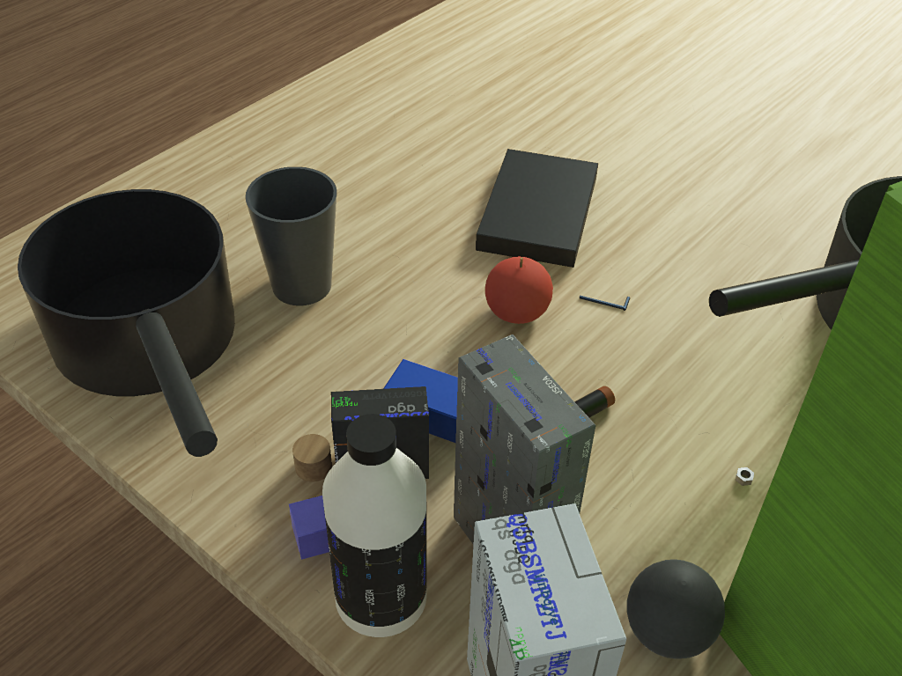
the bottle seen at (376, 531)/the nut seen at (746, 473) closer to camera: The bottle
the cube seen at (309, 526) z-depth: 0.759 m
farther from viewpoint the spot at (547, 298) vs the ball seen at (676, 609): The spot at (547, 298)
